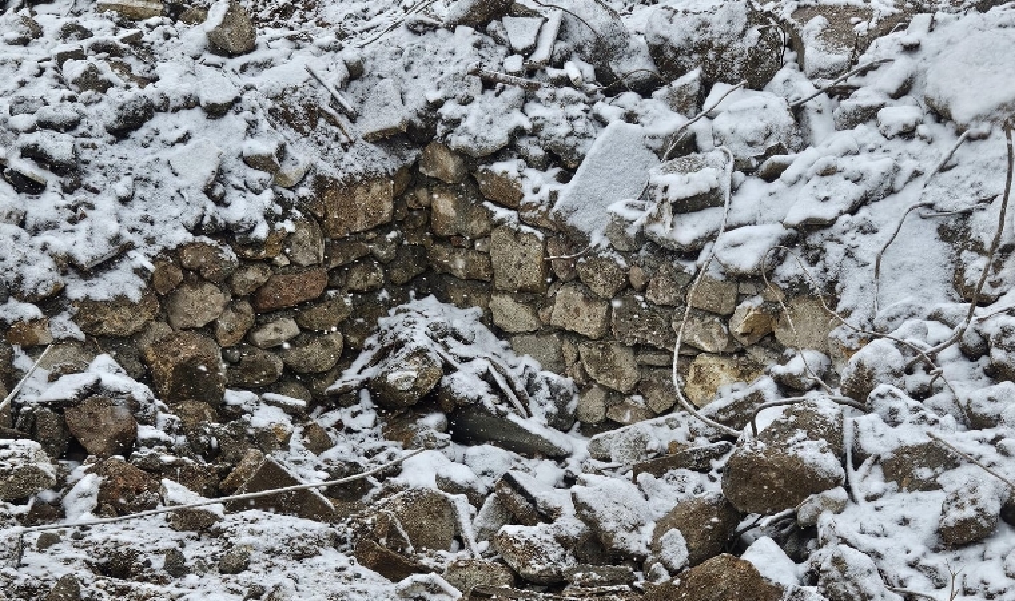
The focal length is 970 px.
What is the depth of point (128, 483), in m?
3.070
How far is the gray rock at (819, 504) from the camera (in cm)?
259.6
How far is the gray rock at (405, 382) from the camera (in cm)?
409.4
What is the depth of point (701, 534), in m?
2.775
